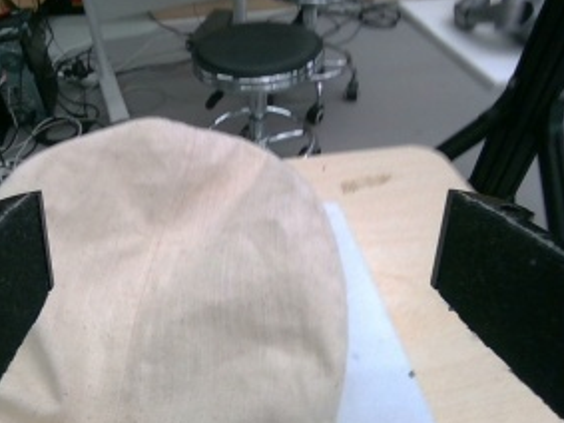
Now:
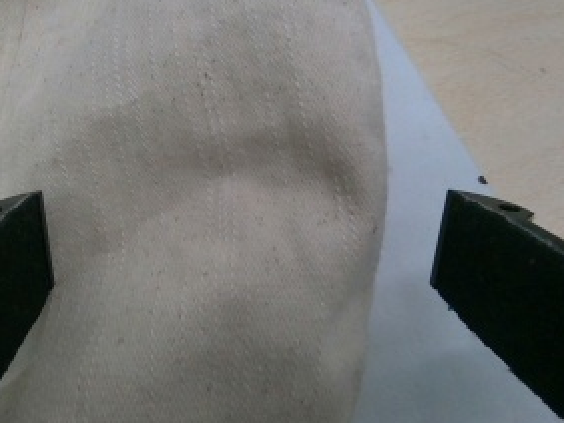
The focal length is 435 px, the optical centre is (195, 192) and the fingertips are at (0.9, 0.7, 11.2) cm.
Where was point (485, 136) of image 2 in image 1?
[421, 347]
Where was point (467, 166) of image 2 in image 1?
[402, 364]
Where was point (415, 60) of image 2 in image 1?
[381, 289]
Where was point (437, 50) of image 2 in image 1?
[397, 284]
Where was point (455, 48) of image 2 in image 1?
[409, 284]
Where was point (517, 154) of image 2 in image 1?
[440, 362]
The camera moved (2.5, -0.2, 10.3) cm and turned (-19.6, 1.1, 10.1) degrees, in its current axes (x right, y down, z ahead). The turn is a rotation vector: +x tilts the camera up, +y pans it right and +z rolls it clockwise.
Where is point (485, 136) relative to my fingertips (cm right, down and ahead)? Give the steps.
Same point in image 1: (421, 347)
Lens distortion: small
Corrected for the turn = (421, 347) rotated by (19.6, -1.1, -10.1) degrees = (411, 154)
Disparity in x = 411 - 485 = -74 px
Pixels from centre = 411 - 195 = 216 px
Depth = (focal length × move right - pixels from centre × move ahead) / disparity = (435 × 2.5 - 216 × 10.3) / (-74) = (1087.5 - 2224.8) / (-74) = -1137.3 / (-74) = 15.4 cm
Right of the camera = (x - centre x) × depth / focal length = (485 - 195) × 15.4 / 435 = 10.3 cm
Down from the camera = (y - centre y) × depth / focal length = (136 - 192) × 15.4 / 435 = -2.0 cm
From the fingertips = (right, down, depth) - fingertips = (10.3, -2.0, 15.4) - (0.9, 0.7, 11.2) = (9.4, -2.7, 4.2) cm
Between the fingers? no
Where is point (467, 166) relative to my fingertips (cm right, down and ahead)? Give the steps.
Same point in image 1: (402, 364)
Lens distortion: small
Corrected for the turn = (402, 364) rotated by (19.6, -1.1, -10.1) degrees = (393, 172)
Disparity in x = 393 - 467 = -74 px
Pixels from centre = 393 - 195 = 198 px
Depth = (focal length × move right - pixels from centre × move ahead) / disparity = (435 × 2.5 - 198 × 10.3) / (-74) = (1087.5 - 2039.4) / (-74) = -951.9 / (-74) = 12.9 cm
Right of the camera = (x - centre x) × depth / focal length = (467 - 195) × 12.9 / 435 = 8.1 cm
Down from the camera = (y - centre y) × depth / focal length = (166 - 192) × 12.9 / 435 = -0.8 cm
From the fingertips = (right, down, depth) - fingertips = (8.1, -0.8, 12.9) - (0.9, 0.7, 11.2) = (7.2, -1.5, 1.7) cm
Between the fingers? no
